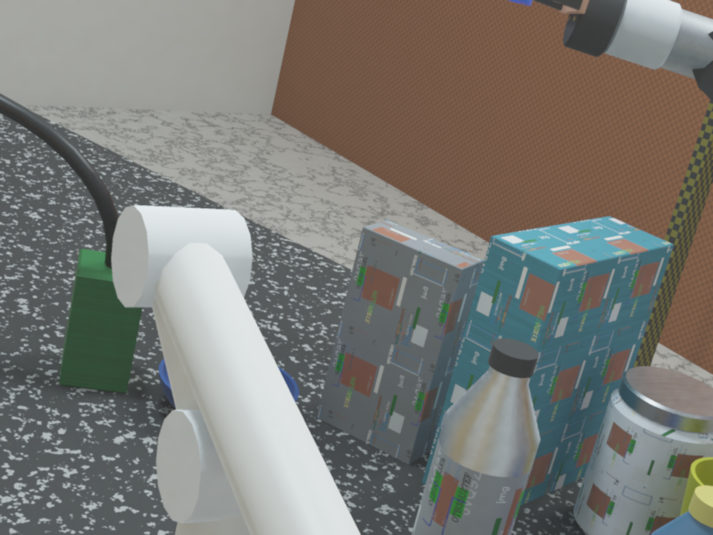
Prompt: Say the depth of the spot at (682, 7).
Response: Seen from the camera, the spot at (682, 7) lies at a depth of 3.634 metres.

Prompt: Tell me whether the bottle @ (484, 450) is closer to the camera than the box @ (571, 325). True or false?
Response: True

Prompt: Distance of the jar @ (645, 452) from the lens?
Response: The range from the camera to the jar @ (645, 452) is 0.955 metres.

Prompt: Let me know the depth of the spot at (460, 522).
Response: From where the picture was taken, the spot at (460, 522) is about 0.835 metres away.

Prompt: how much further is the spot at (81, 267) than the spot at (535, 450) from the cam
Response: Taking the spot at (535, 450) as the reference, the spot at (81, 267) is farther away by 0.181 metres.

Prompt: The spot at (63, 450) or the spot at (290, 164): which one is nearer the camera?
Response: Comparing the spot at (63, 450) with the spot at (290, 164), the nearer to the camera is the spot at (63, 450).

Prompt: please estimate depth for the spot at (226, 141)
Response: The distance between the lens and the spot at (226, 141) is 4.674 metres.

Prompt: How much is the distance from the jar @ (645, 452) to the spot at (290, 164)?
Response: The segment joining the jar @ (645, 452) and the spot at (290, 164) has a length of 3.693 metres.

